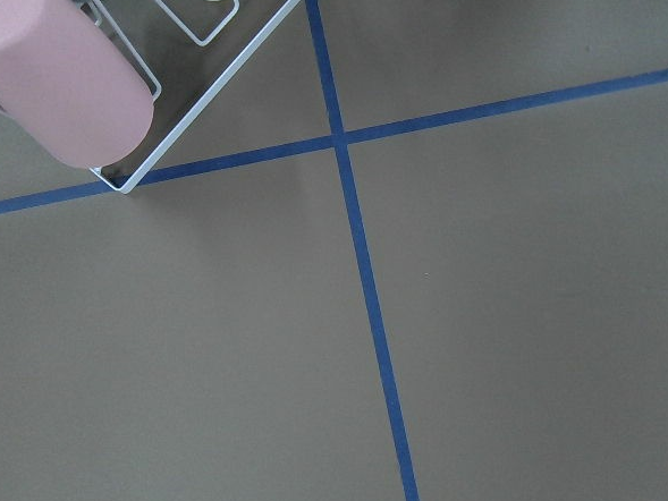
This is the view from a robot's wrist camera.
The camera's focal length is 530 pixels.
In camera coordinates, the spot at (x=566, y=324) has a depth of 40.1 centimeters.
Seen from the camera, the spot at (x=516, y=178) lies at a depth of 40.8 centimeters.
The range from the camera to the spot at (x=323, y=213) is 40.5 centimeters.
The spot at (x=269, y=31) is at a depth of 41.1 centimeters.
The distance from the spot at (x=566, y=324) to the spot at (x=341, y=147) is 21.8 centimeters.
